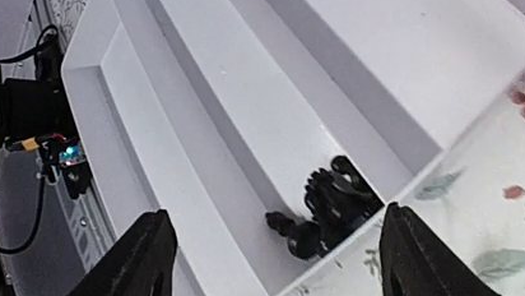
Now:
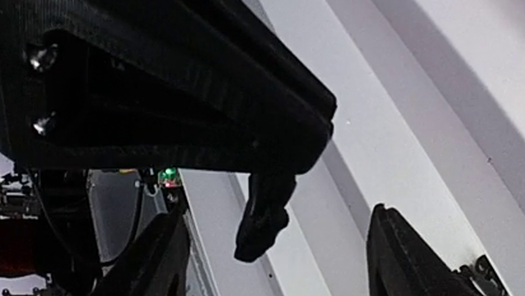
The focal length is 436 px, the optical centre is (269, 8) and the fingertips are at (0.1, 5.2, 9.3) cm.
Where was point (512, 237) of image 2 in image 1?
[361, 136]
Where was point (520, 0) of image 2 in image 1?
out of view
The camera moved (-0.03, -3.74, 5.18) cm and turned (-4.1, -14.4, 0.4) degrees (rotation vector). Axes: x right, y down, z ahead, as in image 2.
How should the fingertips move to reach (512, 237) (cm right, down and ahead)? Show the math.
Same point in image 1: (361, 136)
Lens distortion: too large to triangulate
Estimated depth ≈ 11.3 cm
Right of the camera ≈ 7.9 cm
Down from the camera ≈ 7.4 cm
From the fingertips = (right, down, depth) − fingertips = (7.9, 7.4, 11.3) − (0.1, 5.2, 9.3) = (7.8, 2.2, 2.0) cm
Is that point where the fingertips would close? no
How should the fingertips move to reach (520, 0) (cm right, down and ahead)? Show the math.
Same point in image 1: out of view, so can't triangulate
Estimated depth ≈ 13.8 cm
Right of the camera ≈ 9.0 cm
Down from the camera ≈ -0.3 cm
From the fingertips = (right, down, depth) − fingertips = (9.0, -0.3, 13.8) − (0.1, 5.2, 9.3) = (8.9, -5.5, 4.5) cm
Is that point where the fingertips would close? no
